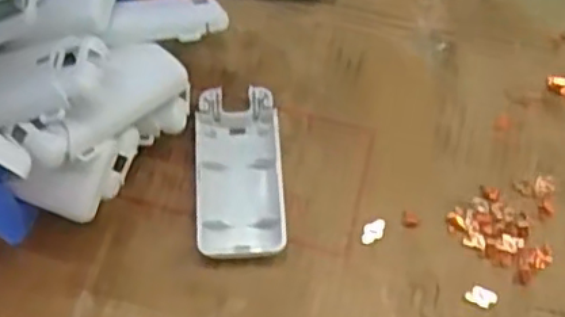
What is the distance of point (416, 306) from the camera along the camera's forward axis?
15.37 inches

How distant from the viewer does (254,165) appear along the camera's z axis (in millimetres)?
410

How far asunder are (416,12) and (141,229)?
0.685ft

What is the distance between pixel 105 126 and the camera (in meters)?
0.35

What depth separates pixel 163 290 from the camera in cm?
38.8

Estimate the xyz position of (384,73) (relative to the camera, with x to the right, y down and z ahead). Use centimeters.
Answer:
(5.9, -5.0, 44.3)

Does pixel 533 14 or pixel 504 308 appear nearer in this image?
pixel 504 308

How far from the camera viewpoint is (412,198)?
412 millimetres

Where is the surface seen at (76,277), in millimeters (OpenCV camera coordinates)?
(-107, 62, 390)

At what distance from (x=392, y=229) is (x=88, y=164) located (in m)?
0.16

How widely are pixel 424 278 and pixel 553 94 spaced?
134 mm

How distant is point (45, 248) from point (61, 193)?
61 mm

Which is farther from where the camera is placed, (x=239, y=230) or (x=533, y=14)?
(x=533, y=14)

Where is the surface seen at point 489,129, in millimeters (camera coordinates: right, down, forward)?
(116, -16, 429)

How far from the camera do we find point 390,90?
1.439 feet

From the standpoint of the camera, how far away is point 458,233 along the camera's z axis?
15.91 inches

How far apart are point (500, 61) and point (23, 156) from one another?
27.5 centimetres

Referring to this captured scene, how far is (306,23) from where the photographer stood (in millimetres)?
454

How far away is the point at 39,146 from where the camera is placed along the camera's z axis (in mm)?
337

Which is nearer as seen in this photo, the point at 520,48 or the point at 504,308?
the point at 504,308

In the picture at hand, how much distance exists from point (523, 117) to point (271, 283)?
171 millimetres
